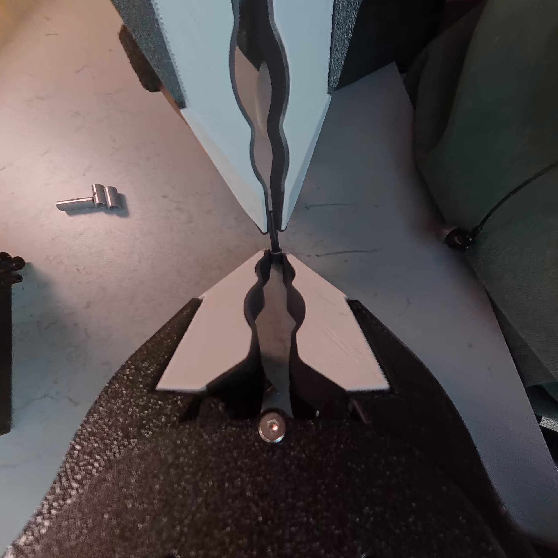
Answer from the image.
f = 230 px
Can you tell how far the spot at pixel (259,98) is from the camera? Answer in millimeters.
133 mm
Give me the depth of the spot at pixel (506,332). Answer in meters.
0.149 m
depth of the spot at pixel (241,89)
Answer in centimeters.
19.6 cm
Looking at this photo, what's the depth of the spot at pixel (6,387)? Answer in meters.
0.134 m
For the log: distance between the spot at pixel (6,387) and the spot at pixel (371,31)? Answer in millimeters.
352 mm
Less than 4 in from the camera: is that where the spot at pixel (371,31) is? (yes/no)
No
